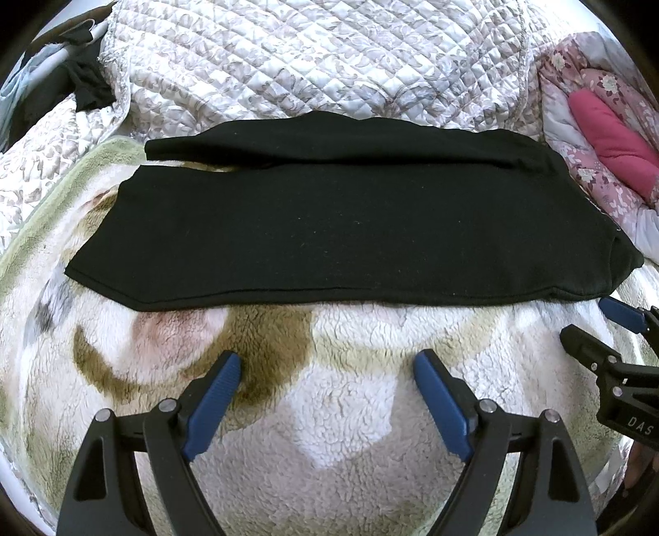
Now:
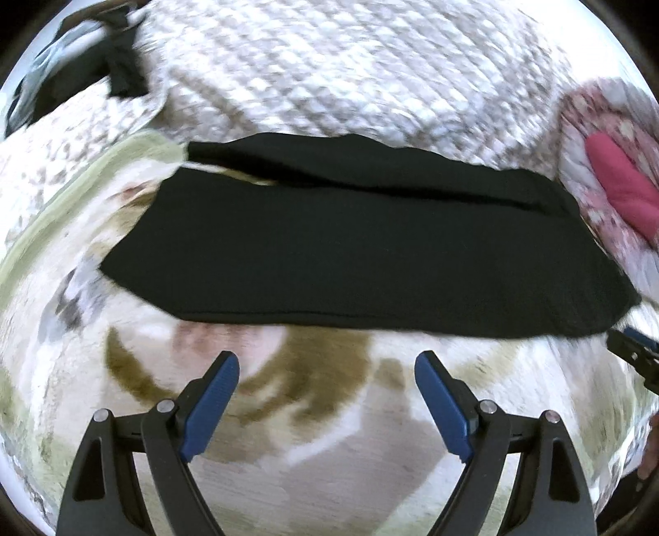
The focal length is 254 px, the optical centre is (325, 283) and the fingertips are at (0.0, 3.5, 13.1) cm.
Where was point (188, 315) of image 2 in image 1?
[153, 305]
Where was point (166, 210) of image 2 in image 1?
[128, 209]
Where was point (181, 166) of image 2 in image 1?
[141, 165]
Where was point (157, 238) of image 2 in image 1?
[118, 236]
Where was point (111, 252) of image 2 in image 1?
[75, 255]
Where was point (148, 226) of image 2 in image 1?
[111, 226]
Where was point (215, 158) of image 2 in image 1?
[174, 153]
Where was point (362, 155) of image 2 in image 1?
[328, 130]
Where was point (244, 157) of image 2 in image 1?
[202, 147]
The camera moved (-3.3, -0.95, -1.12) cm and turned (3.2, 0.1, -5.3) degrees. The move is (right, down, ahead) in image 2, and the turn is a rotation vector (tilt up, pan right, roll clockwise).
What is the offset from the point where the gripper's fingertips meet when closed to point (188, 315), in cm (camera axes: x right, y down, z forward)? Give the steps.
Same point in image 1: (153, 305)
Lens distortion: too large to triangulate
Estimated depth ≈ 14.7 cm
Right of the camera ≈ -8.9 cm
Down from the camera ≈ 2.1 cm
From the fingertips = (right, down, depth) − fingertips = (-8.9, 2.1, 14.7) − (0.0, 3.5, 13.1) = (-8.9, -1.4, 1.6) cm
Between the fingers? no
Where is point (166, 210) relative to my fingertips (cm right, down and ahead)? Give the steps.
Same point in image 1: (128, 209)
Lens distortion: too large to triangulate
Estimated depth ≈ 18.3 cm
Right of the camera ≈ -13.9 cm
Down from the camera ≈ -6.3 cm
From the fingertips = (right, down, depth) − fingertips = (-13.9, -6.3, 18.3) − (0.0, 3.5, 13.1) = (-13.9, -9.8, 5.2) cm
Between the fingers? no
